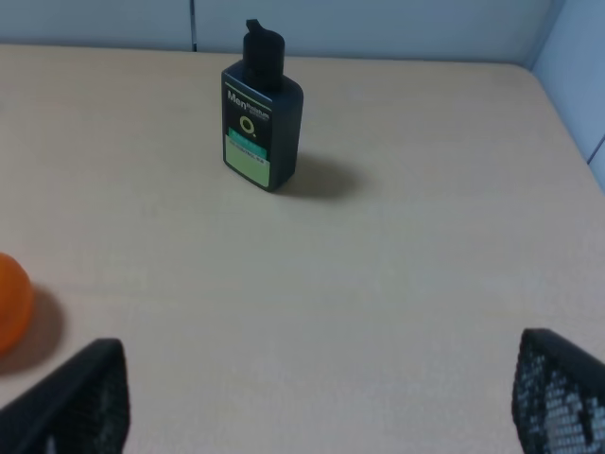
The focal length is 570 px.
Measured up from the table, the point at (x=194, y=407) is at 0.0 centimetres.
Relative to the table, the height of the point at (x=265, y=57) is 13.4 centimetres.
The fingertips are 26.0 centimetres off the table.
